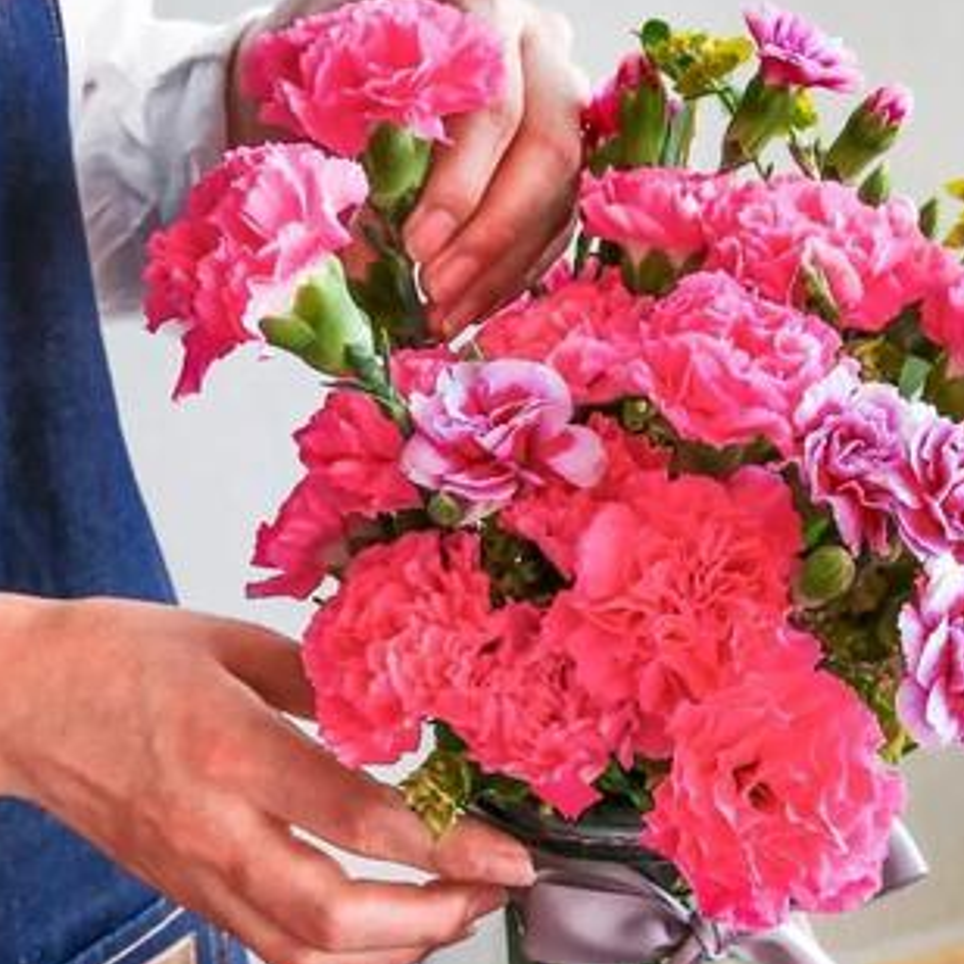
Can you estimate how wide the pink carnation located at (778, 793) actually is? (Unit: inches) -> 2.8 inches
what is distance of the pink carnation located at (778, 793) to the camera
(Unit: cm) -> 113.1 centimetres
